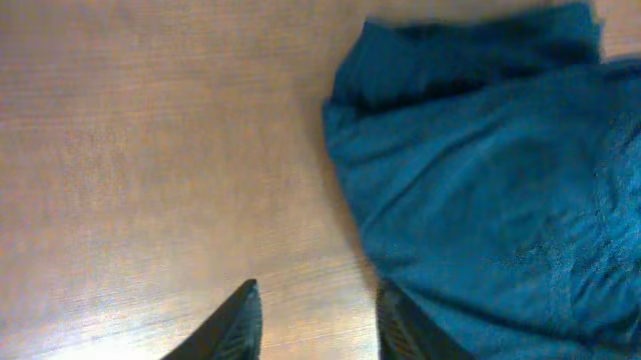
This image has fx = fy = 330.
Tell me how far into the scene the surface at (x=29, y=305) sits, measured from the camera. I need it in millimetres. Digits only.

233

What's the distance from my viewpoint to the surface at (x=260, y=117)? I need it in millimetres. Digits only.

249

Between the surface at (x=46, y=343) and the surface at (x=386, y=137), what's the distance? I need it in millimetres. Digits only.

295

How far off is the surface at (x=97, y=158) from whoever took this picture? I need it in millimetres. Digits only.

234

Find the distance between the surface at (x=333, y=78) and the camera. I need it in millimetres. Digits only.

256

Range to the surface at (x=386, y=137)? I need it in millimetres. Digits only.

255

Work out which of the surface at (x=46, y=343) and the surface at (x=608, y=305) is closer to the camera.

surface at (x=46, y=343)

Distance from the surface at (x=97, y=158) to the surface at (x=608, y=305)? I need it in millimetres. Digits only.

445

